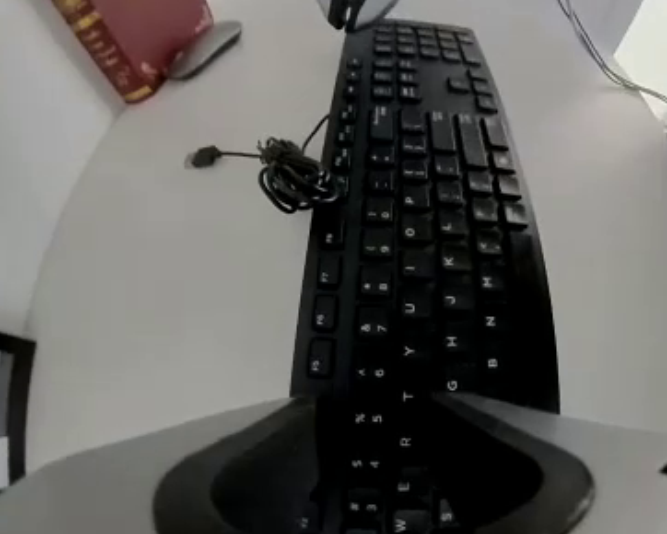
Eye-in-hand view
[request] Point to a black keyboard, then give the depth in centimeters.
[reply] x=415, y=256, 13.7cm
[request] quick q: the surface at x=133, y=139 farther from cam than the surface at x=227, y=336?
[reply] Yes.
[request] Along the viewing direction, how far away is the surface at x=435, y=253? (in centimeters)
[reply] 13.8cm.
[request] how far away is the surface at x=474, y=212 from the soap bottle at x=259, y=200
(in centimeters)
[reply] Not found.
